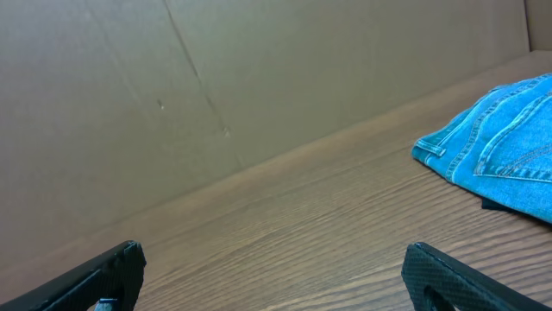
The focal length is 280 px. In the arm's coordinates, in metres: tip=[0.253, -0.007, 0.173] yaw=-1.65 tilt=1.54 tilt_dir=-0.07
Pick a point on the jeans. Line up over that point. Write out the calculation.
Jeans: at (489, 151)
Spot straight below the gripper: below the image
Offset right in the image ≈ 0.203 m
Offset up in the image ≈ 0.222 m
Image right, in the arm's axes = (cos(yaw), sin(yaw)) = (cos(-1.65), sin(-1.65)) = (-0.079, -0.997)
Image up, in the arm's axes = (-sin(yaw), cos(yaw)) = (0.997, -0.079)
Move = offset right × image right + offset up × image up = 0.203 × (-0.079, -0.997) + 0.222 × (0.997, -0.079) = (0.205, -0.220) m
Target = tip + move = (0.253, -0.007) + (0.205, -0.220) = (0.458, -0.227) m
Distance to move = √(0.205² + (-0.220)²) = 0.301 m
Lined up already (within 0.02 m)? 0.301 ≥ 0.02, so no
